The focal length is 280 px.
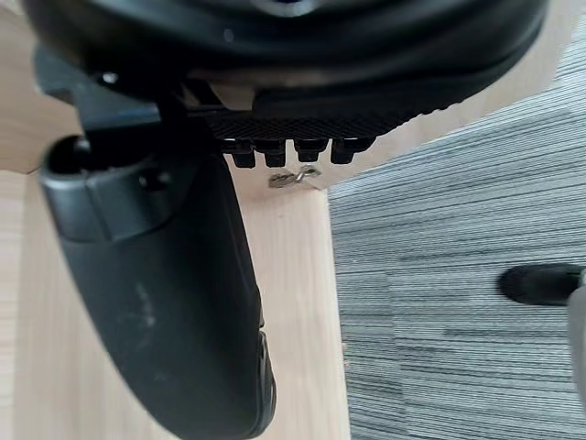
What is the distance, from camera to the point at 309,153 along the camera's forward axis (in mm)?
125

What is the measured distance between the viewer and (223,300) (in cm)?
6.9

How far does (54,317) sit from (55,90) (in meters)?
0.361

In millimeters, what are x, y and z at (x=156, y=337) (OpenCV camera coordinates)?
(-32, 26, 63)

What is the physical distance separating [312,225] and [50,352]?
0.476 meters

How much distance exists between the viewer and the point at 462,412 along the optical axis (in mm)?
504

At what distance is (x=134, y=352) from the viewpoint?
65 mm

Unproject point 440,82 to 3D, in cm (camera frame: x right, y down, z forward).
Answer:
(3.1, -3.0, 6.0)

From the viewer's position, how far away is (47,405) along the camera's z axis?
29.2cm

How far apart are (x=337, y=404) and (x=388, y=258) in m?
0.327

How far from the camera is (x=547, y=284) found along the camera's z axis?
449 mm

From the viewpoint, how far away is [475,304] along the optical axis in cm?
51.7

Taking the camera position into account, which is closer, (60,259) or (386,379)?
(60,259)

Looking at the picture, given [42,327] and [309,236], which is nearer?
[42,327]

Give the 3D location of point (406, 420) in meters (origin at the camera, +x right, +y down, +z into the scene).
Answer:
(0.216, 0.393, 0.550)

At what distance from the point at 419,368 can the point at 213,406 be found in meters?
0.593

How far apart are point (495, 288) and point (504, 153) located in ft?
0.826

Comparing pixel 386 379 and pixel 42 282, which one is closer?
pixel 42 282

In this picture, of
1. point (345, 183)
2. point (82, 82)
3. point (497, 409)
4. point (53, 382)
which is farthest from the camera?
point (345, 183)

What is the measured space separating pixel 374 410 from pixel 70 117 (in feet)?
2.351

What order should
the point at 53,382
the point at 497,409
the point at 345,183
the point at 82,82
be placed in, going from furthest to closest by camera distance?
the point at 345,183, the point at 497,409, the point at 53,382, the point at 82,82

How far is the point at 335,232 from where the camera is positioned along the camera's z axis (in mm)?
682

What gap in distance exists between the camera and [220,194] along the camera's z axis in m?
0.066
